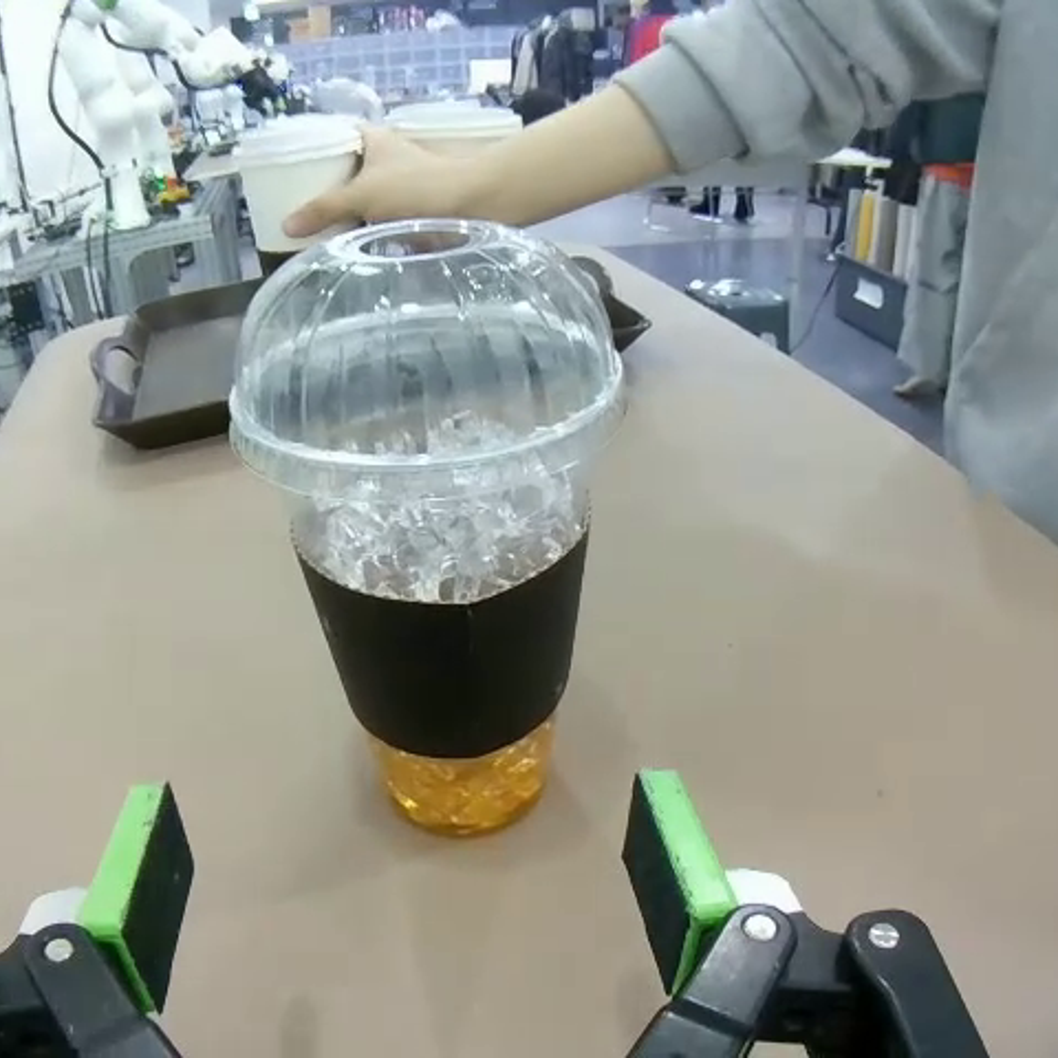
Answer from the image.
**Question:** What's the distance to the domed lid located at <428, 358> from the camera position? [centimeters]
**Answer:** 15.3 centimeters.

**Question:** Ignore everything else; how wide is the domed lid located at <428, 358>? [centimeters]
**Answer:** 8.1 centimeters.

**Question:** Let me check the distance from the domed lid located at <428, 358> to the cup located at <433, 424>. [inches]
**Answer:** 0.5 inches.

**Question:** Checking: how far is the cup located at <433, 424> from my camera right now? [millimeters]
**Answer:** 153 millimeters.

